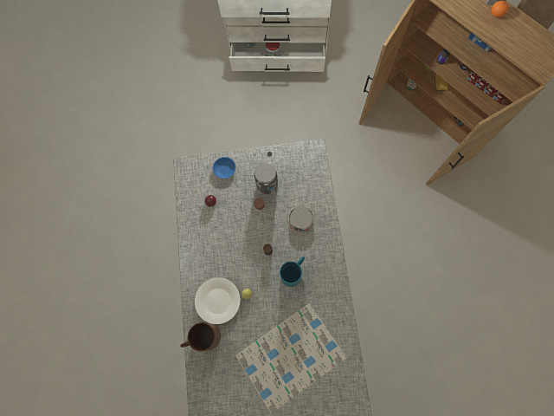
(1) Give me the direct distance from the can at pixel 300,218 to the plate at pixel 217,301. In metres, please.
Solution: 0.40 m
(2) How much is the distance from the jar at pixel 266,178 to the bowl at pixel 224,167 in metres?
Solution: 0.22 m
(3) Judge whether the plate at pixel 217,301 lies more than 0.72 m away from the camera. Reply YES or NO.
Solution: YES
